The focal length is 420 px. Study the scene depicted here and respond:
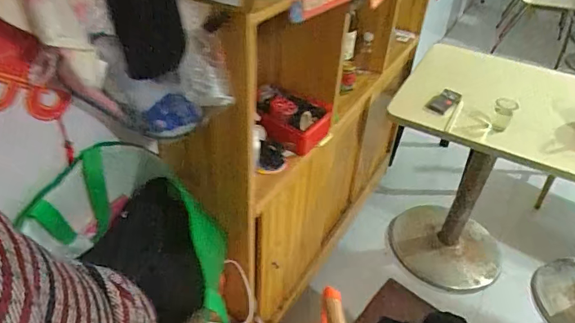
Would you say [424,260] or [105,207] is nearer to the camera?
[105,207]

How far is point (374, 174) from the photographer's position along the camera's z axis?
6.222 feet

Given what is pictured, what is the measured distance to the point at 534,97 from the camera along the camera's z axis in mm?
1321

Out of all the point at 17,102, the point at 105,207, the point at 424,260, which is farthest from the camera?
the point at 424,260

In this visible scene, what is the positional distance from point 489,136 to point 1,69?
1151 millimetres

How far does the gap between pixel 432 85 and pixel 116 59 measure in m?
1.01

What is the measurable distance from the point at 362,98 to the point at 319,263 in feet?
1.87

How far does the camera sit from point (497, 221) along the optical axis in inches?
88.57

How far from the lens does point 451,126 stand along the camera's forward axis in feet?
4.00

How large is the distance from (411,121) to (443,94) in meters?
0.12

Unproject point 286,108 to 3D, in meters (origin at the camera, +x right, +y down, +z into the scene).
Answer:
(-0.003, -0.126, 0.999)

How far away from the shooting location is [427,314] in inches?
43.60

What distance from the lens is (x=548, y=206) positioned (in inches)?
82.33

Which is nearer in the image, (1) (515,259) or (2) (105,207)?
(2) (105,207)

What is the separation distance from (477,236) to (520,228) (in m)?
0.57

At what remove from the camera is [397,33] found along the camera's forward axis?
4.767 feet

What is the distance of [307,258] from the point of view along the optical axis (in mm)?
1402

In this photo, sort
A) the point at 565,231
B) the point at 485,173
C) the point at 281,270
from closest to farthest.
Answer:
the point at 281,270, the point at 485,173, the point at 565,231

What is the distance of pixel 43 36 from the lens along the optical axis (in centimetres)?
52.1

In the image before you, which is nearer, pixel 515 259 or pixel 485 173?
pixel 485 173

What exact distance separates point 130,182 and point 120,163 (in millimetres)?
52

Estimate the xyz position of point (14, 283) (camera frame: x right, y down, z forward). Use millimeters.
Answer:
(-129, 57, 198)

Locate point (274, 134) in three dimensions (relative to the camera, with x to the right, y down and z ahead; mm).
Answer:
(-32, -66, 1013)
